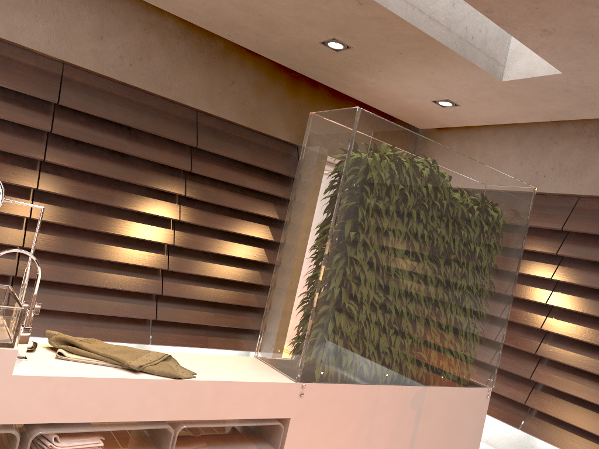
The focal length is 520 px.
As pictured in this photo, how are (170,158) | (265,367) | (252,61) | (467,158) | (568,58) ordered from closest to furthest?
(265,367) < (467,158) < (568,58) < (170,158) < (252,61)

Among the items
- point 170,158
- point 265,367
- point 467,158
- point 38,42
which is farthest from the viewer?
point 170,158

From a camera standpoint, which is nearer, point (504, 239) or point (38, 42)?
point (504, 239)

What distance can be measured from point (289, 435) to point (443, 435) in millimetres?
1046

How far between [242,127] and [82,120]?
126 cm

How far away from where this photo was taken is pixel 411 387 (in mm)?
2605

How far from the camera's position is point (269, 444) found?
7.28 feet

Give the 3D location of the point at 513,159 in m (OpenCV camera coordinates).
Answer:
(1.81, -0.55, 4.40)

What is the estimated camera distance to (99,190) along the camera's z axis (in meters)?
3.57

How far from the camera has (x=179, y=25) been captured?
12.5ft

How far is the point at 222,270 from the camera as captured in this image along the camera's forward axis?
13.6 ft

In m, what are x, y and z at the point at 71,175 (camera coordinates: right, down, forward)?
(-1.53, -0.33, 3.48)

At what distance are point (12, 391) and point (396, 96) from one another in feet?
11.3

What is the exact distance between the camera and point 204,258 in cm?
410

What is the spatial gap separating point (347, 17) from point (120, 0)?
1647 millimetres

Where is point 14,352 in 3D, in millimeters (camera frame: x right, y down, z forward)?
(-856, 383, 1556)

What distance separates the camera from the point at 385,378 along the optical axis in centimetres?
249

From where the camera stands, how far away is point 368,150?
2.27 metres

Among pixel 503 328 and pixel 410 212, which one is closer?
pixel 410 212

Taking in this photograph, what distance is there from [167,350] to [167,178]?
1.37 meters

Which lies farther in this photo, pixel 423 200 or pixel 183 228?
pixel 183 228

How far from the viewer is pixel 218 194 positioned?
13.4ft

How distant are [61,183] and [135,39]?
1132 mm
